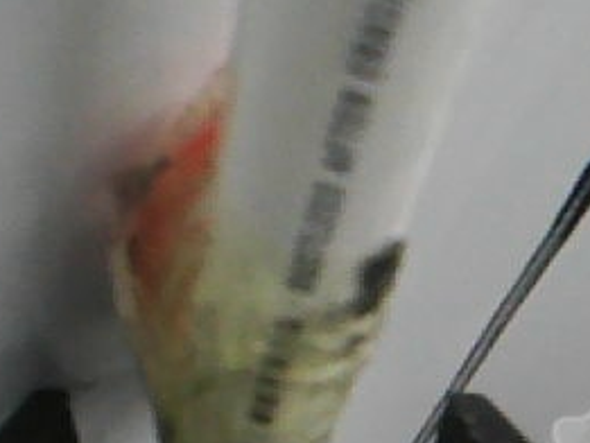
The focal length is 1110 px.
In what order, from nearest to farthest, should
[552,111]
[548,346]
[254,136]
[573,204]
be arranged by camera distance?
[254,136] < [552,111] < [573,204] < [548,346]

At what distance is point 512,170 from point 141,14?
65 mm

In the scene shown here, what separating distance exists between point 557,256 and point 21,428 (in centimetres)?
9.2

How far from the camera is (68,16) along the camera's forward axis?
0.286ft

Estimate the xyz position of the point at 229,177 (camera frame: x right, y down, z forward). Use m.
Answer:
(-0.005, -0.003, 0.086)

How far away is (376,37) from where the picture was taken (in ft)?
0.250

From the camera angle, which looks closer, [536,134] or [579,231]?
[536,134]

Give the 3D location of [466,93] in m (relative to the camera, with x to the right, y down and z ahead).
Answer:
(0.019, -0.014, 0.122)

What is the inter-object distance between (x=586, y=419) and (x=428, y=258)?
0.342 feet

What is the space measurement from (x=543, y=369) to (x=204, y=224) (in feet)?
0.410

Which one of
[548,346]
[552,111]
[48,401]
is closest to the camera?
[48,401]

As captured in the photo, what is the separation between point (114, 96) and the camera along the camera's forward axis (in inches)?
3.77

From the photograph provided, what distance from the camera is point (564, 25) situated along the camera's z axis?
12.0 centimetres

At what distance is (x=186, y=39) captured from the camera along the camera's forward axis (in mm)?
93

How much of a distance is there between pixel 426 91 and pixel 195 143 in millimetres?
21

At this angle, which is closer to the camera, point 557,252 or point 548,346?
point 557,252

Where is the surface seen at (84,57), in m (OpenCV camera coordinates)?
(-0.017, -0.014, 0.091)

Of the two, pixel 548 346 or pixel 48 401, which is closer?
pixel 48 401

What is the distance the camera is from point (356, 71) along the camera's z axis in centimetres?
7.8

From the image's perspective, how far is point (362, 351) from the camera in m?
0.093

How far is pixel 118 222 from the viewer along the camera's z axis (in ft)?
0.351

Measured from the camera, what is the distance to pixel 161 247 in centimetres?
9.6

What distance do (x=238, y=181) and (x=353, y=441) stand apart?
112 millimetres
